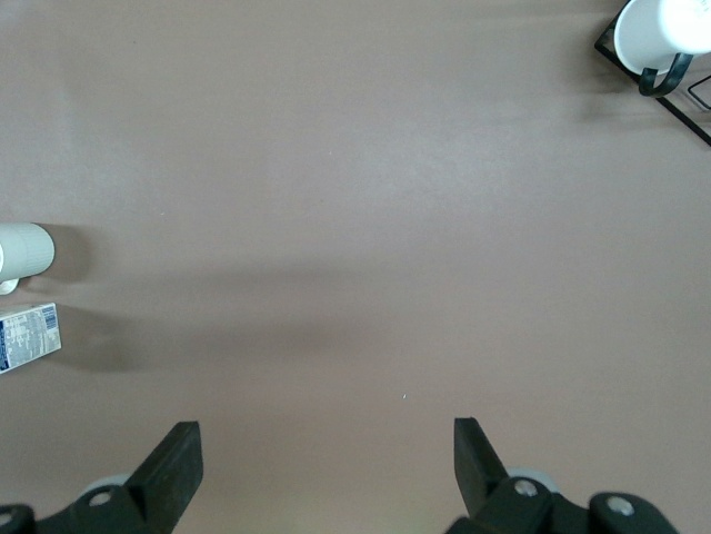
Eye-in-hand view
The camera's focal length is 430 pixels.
Estimate depth: the milk at 28,336.
Answer:
22.7 inches.
Is the cup at 24,251 nearer than 15 inches to the camera or not?
Answer:
No.
how far away is pixel 278,353 from the camera in this shot
Answer:
25.2 inches.
I'd like the distance from the camera to pixel 637,388.
Answer:
24.8 inches.
Roughly how far is the cup at 24,251 from pixel 346,68 in the actual scene?
Answer:
19.5 inches.
